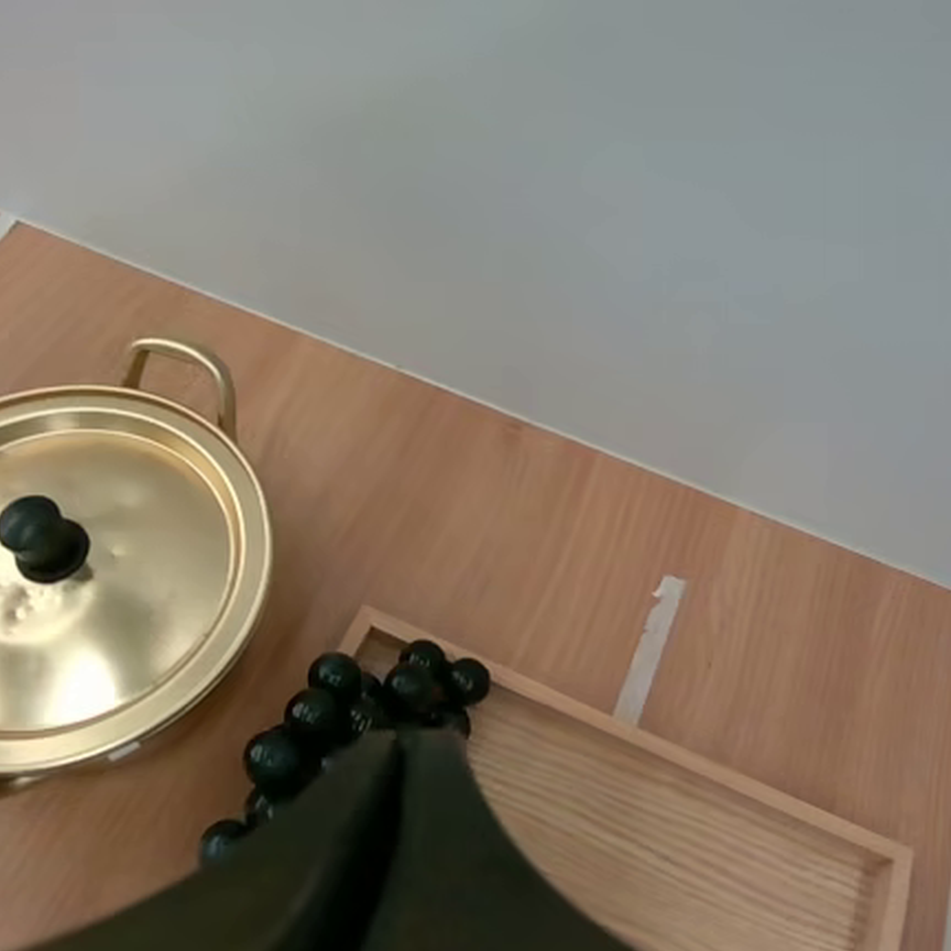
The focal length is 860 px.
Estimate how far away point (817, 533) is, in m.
0.460
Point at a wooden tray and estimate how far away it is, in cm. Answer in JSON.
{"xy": [773, 901], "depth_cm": 35.7}
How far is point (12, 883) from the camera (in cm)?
34.0
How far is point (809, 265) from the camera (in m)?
0.332
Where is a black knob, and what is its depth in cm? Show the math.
Position in the image: (49, 544)
Opposite edges: (8, 507), (74, 572)
Span in pixels = sqrt((74 - 8)^2 + (572 - 507)^2) = 93 px
Real span ≈ 3.3 cm
Depth = focal length * real span / span in pixels = 860 * 3.3 / 93 = 30.5 cm
